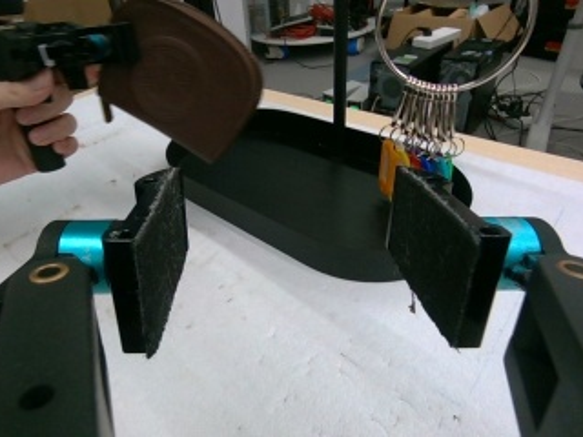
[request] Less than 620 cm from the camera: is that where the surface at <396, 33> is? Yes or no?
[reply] yes
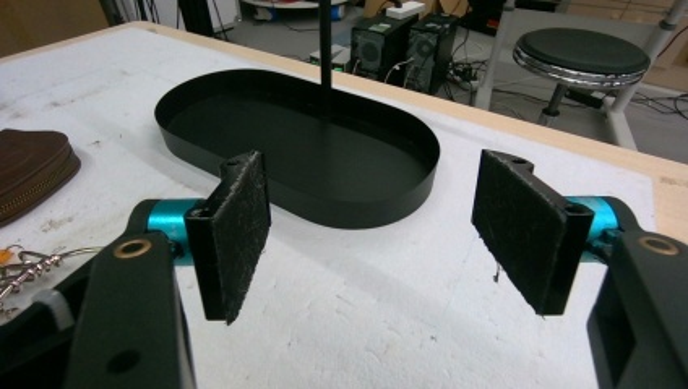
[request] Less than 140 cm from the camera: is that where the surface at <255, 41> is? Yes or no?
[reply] no
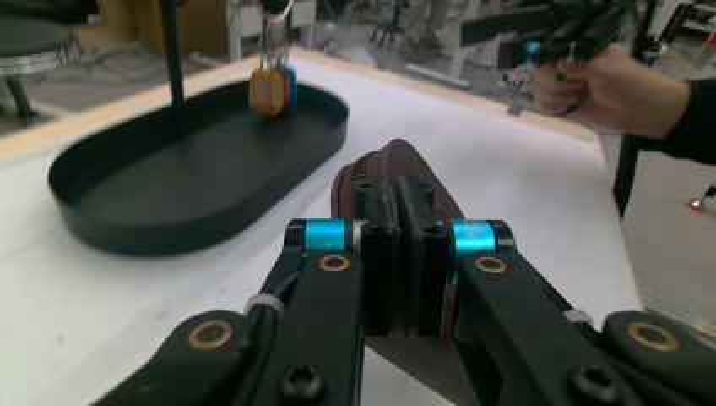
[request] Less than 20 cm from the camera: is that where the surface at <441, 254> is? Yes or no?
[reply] yes
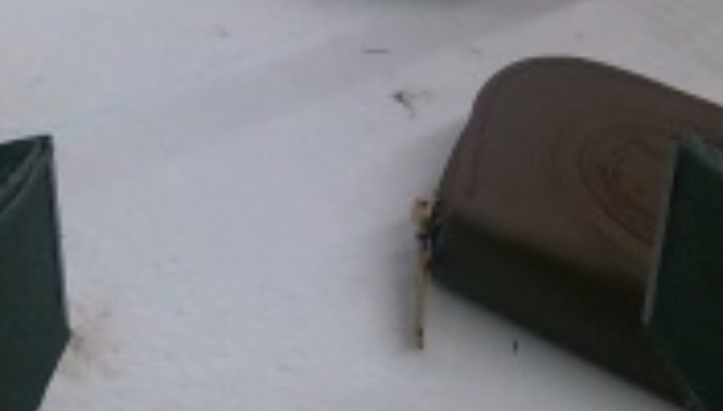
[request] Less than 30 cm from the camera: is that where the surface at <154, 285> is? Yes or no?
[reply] yes
